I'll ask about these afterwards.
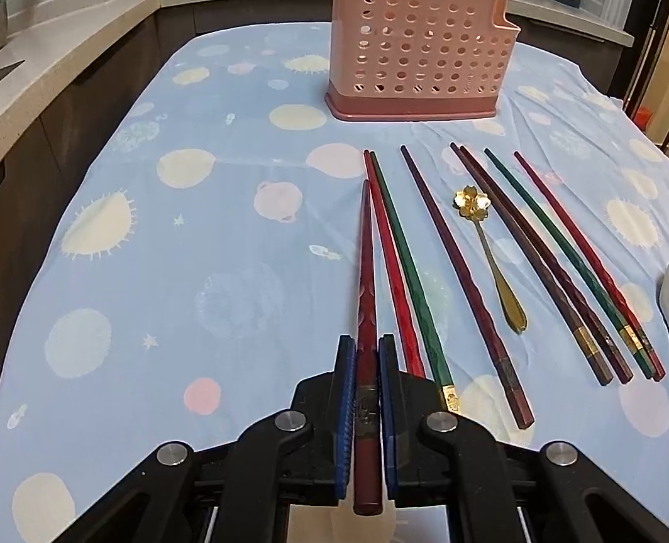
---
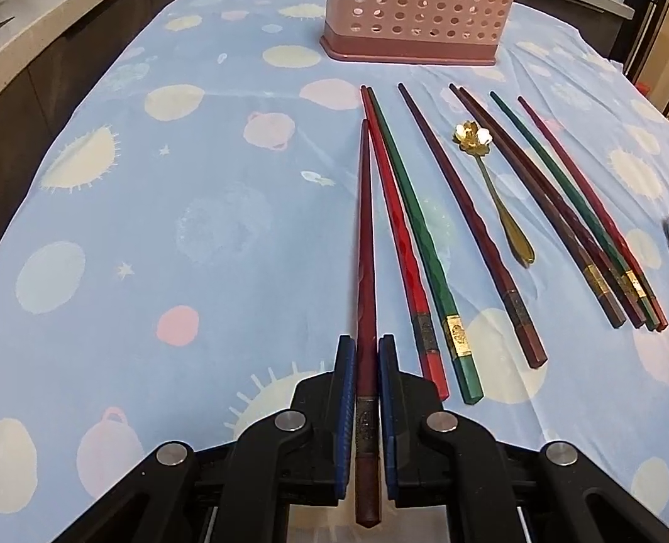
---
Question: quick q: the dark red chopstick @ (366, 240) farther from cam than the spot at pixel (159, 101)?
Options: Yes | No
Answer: No

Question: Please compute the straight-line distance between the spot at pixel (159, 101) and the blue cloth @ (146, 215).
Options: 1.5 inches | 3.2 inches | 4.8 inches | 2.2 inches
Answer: 4.8 inches

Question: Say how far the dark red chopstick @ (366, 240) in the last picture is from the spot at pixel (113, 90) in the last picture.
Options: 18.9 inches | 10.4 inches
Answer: 10.4 inches

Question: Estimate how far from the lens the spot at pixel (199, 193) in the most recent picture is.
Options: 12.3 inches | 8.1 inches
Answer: 8.1 inches

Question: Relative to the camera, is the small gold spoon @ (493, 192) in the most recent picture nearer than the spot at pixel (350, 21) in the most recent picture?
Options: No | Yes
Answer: Yes

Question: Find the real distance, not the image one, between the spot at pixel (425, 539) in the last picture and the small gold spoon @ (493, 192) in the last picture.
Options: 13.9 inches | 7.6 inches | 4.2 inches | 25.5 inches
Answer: 7.6 inches

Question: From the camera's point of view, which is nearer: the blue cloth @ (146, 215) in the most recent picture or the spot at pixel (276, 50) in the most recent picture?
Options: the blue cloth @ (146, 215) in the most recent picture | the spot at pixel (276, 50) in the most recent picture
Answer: the blue cloth @ (146, 215) in the most recent picture

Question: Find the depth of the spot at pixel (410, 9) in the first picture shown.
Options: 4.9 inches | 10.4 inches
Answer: 10.4 inches

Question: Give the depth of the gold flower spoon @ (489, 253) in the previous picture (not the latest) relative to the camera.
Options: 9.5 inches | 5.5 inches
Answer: 9.5 inches

